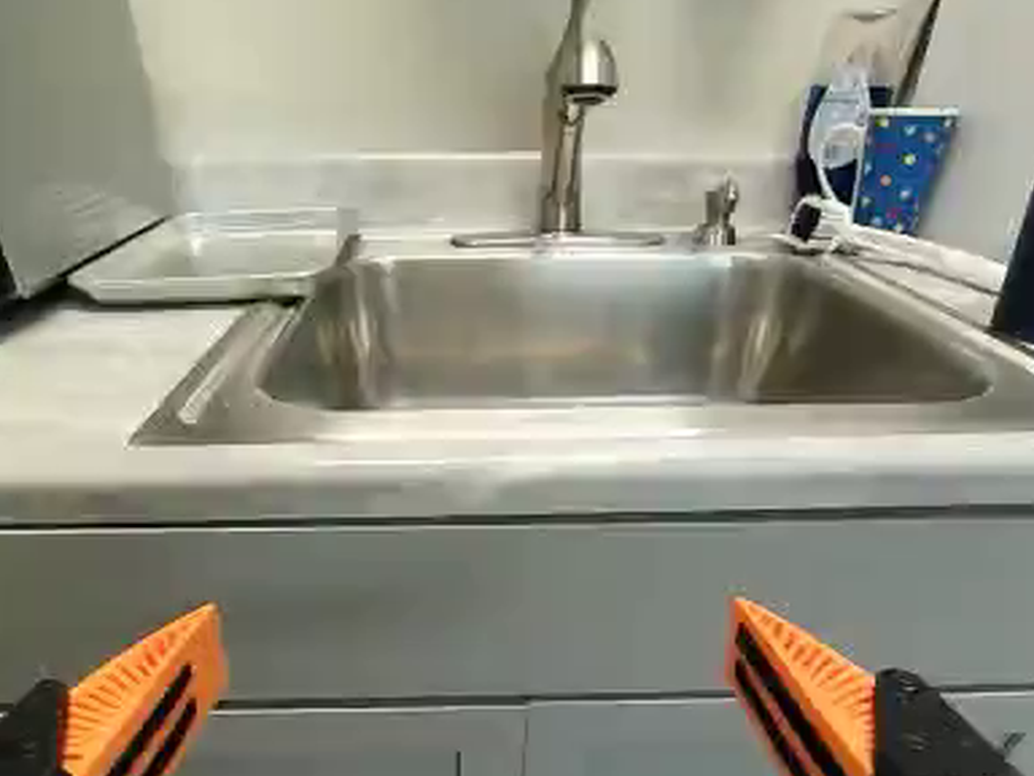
What would you say the width of the smaller blue patterned cup at (x=903, y=168) is, in cm? Use a full sentence. -> Edge to edge, the smaller blue patterned cup at (x=903, y=168) spans 8.1 centimeters.
How far is it from the soap pump at (x=720, y=214) over to the smaller blue patterned cup at (x=903, y=168), in cm? Use a full sentence. -> Measured in 3D, the distance from the soap pump at (x=720, y=214) to the smaller blue patterned cup at (x=903, y=168) is 18.8 centimeters.
